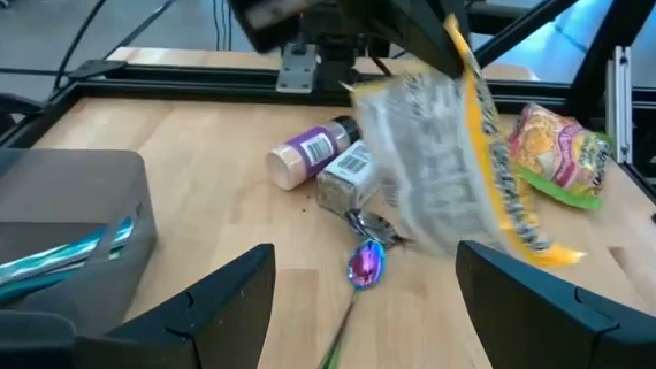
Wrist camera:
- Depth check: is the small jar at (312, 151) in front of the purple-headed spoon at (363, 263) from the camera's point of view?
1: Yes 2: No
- 2: No
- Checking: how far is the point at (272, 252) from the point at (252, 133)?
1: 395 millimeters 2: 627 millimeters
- 1: 395 millimeters
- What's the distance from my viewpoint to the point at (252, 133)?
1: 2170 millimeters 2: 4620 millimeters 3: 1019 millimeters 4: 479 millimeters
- 4: 479 millimeters
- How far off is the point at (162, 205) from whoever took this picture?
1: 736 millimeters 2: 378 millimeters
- 2: 378 millimeters
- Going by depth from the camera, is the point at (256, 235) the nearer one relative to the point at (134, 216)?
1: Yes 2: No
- 2: No
